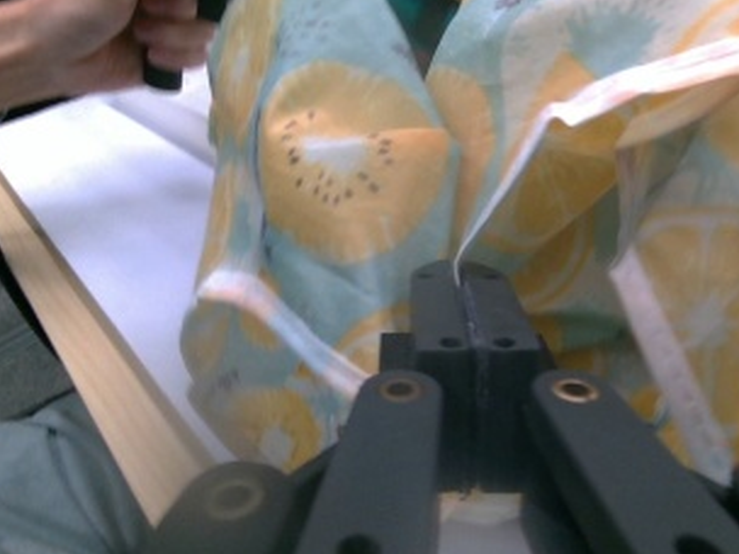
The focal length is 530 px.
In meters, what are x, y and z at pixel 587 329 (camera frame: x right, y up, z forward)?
(0.052, -0.012, 0.122)

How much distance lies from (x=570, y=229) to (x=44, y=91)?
0.335 metres

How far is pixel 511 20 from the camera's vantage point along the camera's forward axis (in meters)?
0.114

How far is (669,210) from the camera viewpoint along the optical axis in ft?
0.317

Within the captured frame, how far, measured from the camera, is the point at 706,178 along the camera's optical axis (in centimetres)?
9.2

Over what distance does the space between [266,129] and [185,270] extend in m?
0.224

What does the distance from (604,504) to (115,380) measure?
0.285 m

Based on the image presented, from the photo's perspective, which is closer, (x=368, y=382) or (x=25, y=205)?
(x=368, y=382)

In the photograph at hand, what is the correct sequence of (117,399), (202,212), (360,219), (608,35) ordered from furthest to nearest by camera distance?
(202,212)
(117,399)
(360,219)
(608,35)

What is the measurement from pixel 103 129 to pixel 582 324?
54.8 cm

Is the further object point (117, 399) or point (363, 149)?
point (117, 399)

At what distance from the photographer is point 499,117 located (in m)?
0.117

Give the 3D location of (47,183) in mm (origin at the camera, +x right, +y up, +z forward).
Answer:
(-276, 81, 473)

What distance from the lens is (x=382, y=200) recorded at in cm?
11.9

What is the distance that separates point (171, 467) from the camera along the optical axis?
23.8 centimetres

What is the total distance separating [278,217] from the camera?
134mm

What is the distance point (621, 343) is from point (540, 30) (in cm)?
7.2

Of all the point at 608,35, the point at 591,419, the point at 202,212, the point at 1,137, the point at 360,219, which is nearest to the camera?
the point at 591,419

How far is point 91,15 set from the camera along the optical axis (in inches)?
11.56

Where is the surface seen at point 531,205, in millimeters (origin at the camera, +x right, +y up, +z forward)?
(32, 14, 101)

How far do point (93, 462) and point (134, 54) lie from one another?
10.75 inches

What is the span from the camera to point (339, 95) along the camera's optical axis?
13.3cm

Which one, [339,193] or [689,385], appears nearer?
[689,385]
